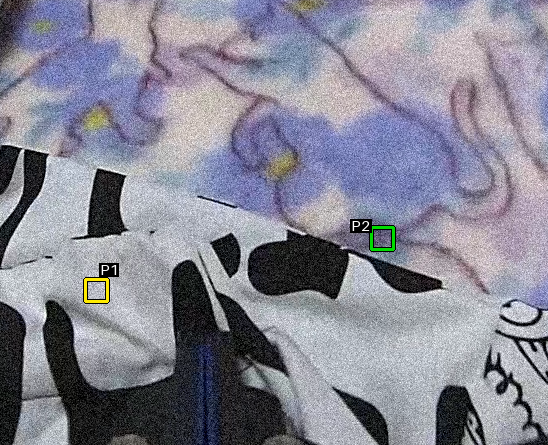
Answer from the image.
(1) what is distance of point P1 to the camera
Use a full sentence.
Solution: Measured from the camera, point P1 is 123 mm away.
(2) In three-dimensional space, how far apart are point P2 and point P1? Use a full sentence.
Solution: The estimated distance from point P1 to point P2 is 75 mm.
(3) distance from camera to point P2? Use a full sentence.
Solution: From where the picture was taken, point P2 is about 131 mm away.
